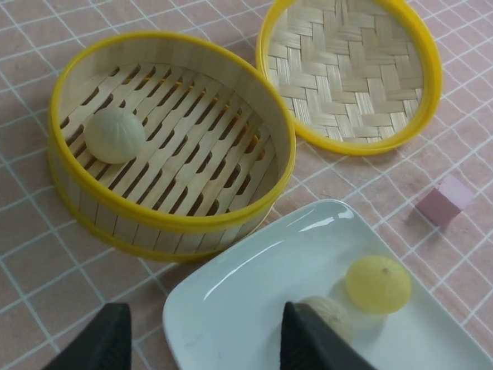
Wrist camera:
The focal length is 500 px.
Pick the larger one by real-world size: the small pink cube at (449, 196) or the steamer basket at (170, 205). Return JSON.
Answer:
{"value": "steamer basket"}
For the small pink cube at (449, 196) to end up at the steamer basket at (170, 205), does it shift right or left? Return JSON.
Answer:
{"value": "left"}
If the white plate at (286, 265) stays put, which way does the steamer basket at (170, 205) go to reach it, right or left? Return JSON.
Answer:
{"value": "right"}
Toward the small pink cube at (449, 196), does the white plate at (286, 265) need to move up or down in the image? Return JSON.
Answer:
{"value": "up"}
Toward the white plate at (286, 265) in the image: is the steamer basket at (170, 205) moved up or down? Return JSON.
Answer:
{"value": "down"}
